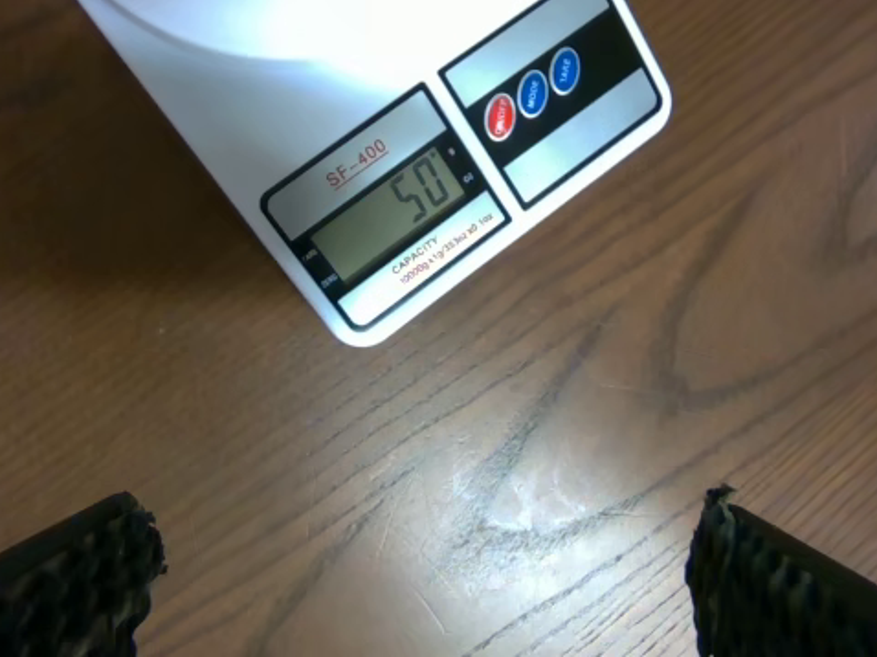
1. Which horizontal and vertical shift centers the end effector on the scale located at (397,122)? Reply in plain English.
Needs 1.0 centimetres to the left and 4.7 centimetres up to point at the scale.
2. How far ahead along the tool axis is the scale from the TCP? Tell me briefly.
Approx. 13.5 centimetres.
